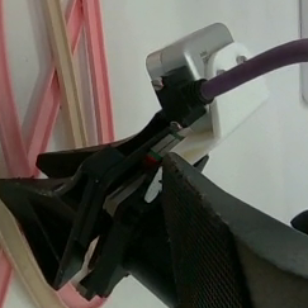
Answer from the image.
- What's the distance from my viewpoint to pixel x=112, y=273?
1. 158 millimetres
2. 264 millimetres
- 2. 264 millimetres
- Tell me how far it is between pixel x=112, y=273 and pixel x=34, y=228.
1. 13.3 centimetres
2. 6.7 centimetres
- 2. 6.7 centimetres
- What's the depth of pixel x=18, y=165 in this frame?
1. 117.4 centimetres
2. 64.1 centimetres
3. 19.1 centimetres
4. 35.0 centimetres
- 4. 35.0 centimetres
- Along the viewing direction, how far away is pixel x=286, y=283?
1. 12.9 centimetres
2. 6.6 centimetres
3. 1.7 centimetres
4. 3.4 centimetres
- 2. 6.6 centimetres
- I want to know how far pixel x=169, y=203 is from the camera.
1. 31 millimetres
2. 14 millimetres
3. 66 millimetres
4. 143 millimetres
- 4. 143 millimetres
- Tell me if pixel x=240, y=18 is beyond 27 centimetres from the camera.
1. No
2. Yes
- 2. Yes
